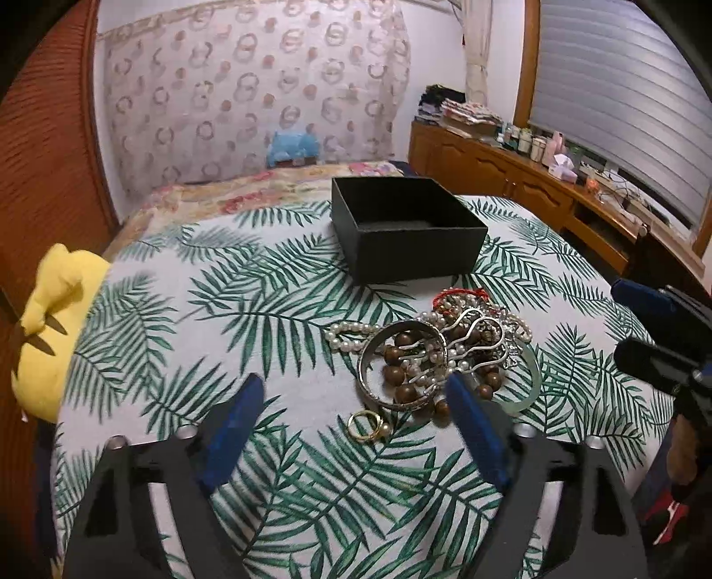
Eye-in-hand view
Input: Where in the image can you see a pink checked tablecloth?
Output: not in the image
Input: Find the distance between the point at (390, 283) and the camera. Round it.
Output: about 25cm
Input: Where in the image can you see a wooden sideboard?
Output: (534, 183)
